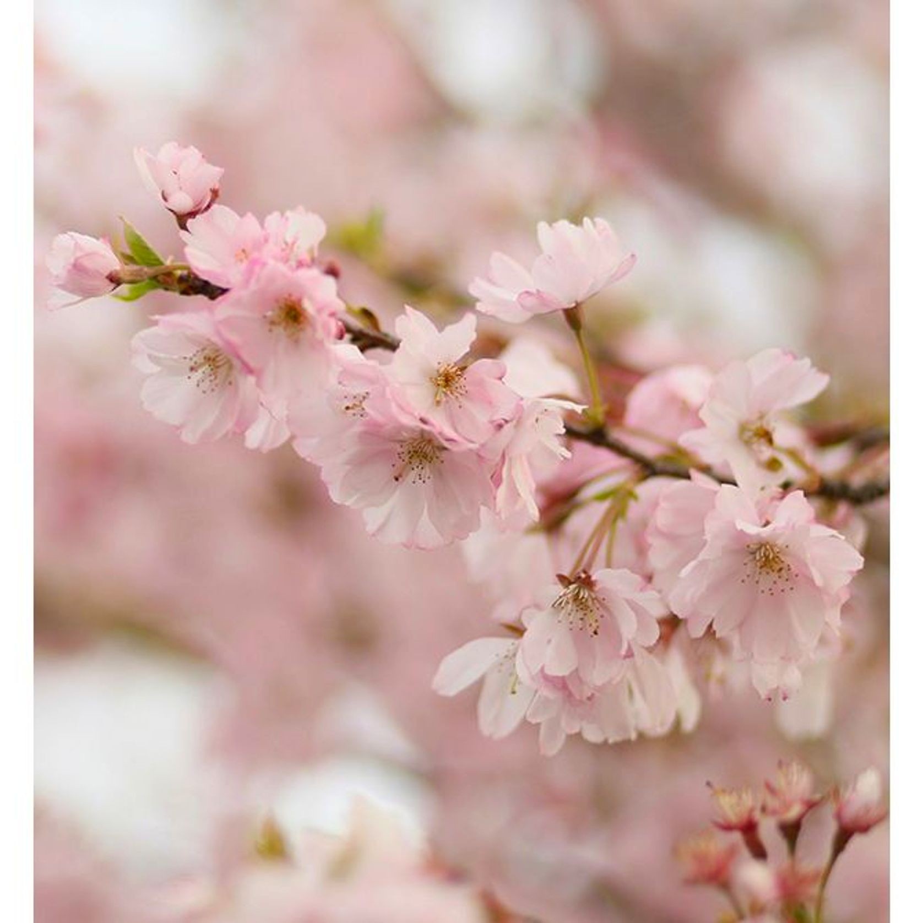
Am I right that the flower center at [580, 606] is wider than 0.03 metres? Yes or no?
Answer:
No
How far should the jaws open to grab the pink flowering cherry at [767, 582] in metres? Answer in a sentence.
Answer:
It's about 0.037 metres across.
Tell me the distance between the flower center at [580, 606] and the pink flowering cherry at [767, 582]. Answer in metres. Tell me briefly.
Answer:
0.036 metres or so.
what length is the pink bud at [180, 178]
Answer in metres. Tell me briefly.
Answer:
close to 0.017 metres
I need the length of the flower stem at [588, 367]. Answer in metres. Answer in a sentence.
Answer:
That's around 0.024 metres.
